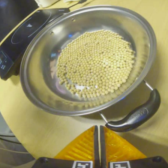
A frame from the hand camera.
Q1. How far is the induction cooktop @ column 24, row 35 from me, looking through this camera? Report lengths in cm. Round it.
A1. Approximately 35 cm.

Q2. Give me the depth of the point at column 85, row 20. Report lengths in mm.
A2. Approximately 253 mm.

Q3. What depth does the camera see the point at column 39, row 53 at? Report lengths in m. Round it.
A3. Approximately 0.26 m.

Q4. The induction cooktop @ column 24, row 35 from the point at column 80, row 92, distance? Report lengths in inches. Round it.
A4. Approximately 12 in.

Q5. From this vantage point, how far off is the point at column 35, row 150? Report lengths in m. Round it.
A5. Approximately 0.22 m.

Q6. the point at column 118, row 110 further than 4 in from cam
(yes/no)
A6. Yes.

